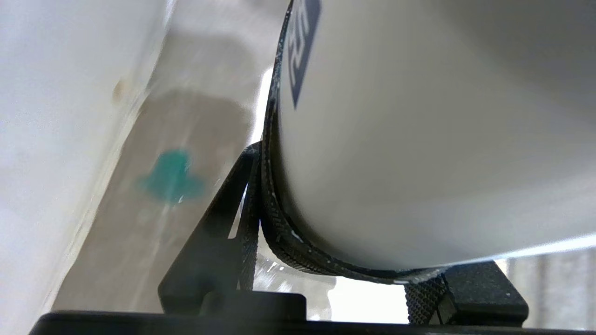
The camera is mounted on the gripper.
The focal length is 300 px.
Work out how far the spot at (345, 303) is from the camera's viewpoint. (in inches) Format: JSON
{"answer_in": 10.7}
